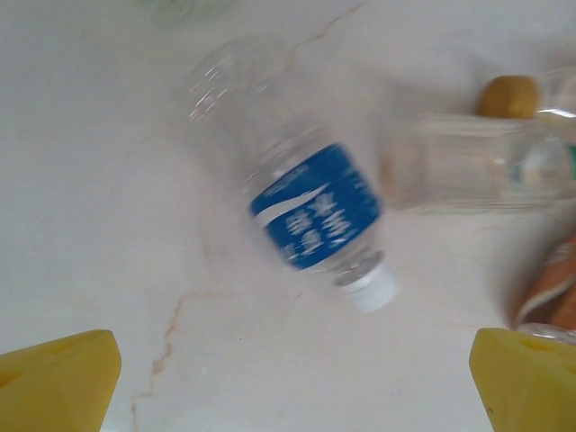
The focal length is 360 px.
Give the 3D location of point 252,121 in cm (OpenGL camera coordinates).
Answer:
(-2.4, 6.3, -23.6)

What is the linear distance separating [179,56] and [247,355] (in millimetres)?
196

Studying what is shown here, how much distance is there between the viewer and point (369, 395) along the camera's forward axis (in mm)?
228

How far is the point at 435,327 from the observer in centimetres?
24.4

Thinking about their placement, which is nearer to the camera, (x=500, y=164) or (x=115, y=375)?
(x=115, y=375)

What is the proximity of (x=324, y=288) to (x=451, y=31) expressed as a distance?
0.23 metres

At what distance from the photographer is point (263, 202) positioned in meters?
0.18

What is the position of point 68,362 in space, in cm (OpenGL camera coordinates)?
(-4.7, -3.1, -7.5)

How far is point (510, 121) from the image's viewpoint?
0.24 m

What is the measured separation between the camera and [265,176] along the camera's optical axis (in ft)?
0.61

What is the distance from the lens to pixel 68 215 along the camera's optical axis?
204mm

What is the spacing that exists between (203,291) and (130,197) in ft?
0.23

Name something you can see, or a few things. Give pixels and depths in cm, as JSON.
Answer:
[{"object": "pale marbled table", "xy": [108, 224], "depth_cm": 20.8}, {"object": "blue label", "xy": [310, 216], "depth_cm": 17.4}]

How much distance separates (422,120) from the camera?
21.9 centimetres

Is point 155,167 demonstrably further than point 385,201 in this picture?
No

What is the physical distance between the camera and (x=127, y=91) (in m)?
0.22

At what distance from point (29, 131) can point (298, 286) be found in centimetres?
18.6
